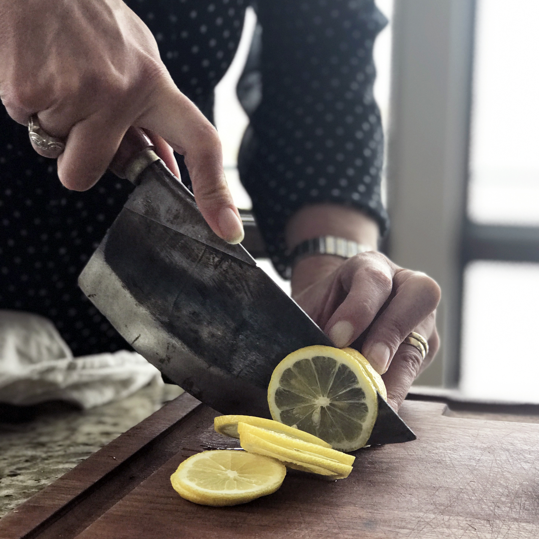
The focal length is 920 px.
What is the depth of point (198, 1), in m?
0.610
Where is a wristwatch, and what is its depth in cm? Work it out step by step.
Position in the image: (327, 248)
Endpoints: (290, 253), (370, 246)
Apparent size = √((370 - 290)² + (253 - 246)²) = 80 px
True size ≈ 5.4 cm
Depth = focal length × true size / apparent size = 920 × 5.4 / 80 = 62.1 cm
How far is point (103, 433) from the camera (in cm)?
55.6
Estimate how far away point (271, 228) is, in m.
0.690
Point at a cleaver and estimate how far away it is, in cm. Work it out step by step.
Position in the image: (197, 297)
Endpoints: (111, 165), (370, 443)
Apparent size = √((370 - 111)² + (443 - 165)²) = 380 px
True size ≈ 19.5 cm
Depth = focal length × true size / apparent size = 920 × 19.5 / 380 = 47.2 cm
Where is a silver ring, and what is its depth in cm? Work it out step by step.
Position in the image: (44, 140)
Endpoints: (28, 120), (58, 155)
Apparent size = √((58 - 28)² + (155 - 120)²) = 46 px
True size ≈ 2.2 cm
Depth = focal length × true size / apparent size = 920 × 2.2 / 46 = 44.0 cm
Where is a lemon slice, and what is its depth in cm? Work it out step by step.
Position in the image: (297, 444)
Endpoints: (238, 426), (353, 461)
Apparent size = √((353 - 238)² + (461 - 426)²) = 120 px
True size ≈ 5.6 cm
Depth = focal length × true size / apparent size = 920 × 5.6 / 120 = 42.9 cm
